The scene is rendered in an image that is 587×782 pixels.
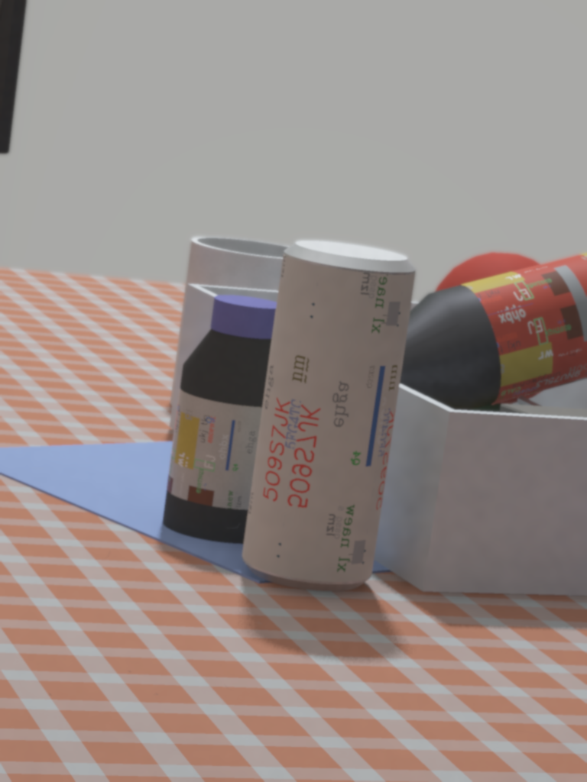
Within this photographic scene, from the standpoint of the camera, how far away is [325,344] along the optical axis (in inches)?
37.78

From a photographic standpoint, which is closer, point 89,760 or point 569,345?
point 89,760

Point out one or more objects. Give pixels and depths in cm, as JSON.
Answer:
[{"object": "bottle", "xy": [500, 336], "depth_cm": 111.3}]

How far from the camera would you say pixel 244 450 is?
1.032 m

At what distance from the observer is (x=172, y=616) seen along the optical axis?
0.918 metres

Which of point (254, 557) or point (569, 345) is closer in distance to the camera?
point (254, 557)

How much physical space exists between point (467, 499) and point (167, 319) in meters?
0.666

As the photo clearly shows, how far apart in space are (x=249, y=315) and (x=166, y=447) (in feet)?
0.659

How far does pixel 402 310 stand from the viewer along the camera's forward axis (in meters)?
0.969

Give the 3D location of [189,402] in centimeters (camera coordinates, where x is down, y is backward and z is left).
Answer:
(0.5, -103.7, 4.3)

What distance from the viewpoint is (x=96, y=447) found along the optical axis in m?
1.197

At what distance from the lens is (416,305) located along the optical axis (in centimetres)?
113.2

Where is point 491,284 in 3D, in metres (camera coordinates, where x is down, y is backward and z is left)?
(-0.049, -1.129, -0.091)

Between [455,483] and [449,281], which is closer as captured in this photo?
[455,483]

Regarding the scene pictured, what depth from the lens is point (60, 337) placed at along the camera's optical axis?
1512 mm

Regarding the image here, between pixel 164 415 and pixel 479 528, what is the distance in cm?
33.5

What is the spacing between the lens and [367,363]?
963 millimetres

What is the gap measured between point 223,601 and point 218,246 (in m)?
0.440
